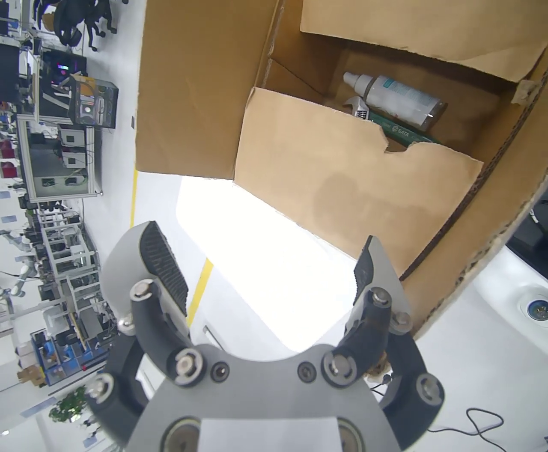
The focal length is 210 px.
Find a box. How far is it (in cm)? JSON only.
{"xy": [301, 156], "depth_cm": 21.6}
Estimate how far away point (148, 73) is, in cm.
18.4
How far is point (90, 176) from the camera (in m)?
2.84
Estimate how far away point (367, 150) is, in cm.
17.4
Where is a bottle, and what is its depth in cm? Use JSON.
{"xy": [404, 102], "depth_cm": 25.4}
